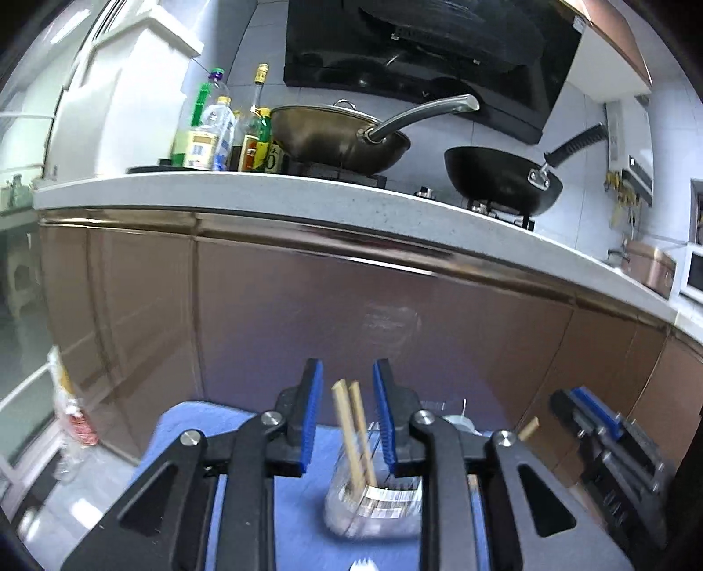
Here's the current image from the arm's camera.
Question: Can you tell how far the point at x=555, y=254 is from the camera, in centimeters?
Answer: 27.6 centimeters.

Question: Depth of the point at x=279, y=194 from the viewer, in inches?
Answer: 10.5 inches.

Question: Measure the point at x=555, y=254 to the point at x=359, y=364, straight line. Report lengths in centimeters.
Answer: 30.3 centimeters.

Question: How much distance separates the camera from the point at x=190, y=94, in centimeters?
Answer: 40.3 centimeters.

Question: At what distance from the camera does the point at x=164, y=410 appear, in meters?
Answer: 0.389 meters.

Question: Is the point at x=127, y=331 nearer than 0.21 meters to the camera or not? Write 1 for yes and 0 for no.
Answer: 0

